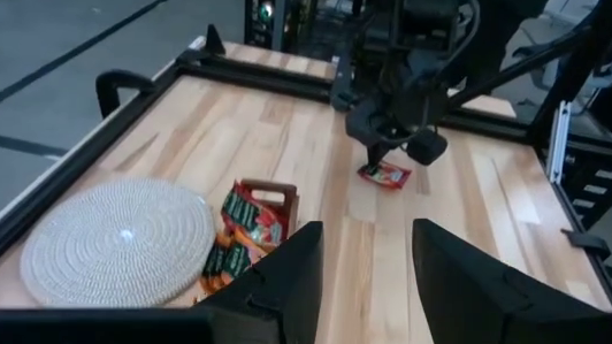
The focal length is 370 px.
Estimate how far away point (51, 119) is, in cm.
181.2
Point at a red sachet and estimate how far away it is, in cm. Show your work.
Position in the image: (387, 175)
Edge pixels: (362, 166), (405, 181)
Size in pixels = √((405 - 362)² + (181 - 166)²) = 46 px
Real size ≈ 7.4 cm
Distance from the camera = focal length × real size / size in pixels = 370 × 7.4 / 46 = 59.5 cm
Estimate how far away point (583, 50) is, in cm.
64.1
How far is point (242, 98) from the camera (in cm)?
71.0
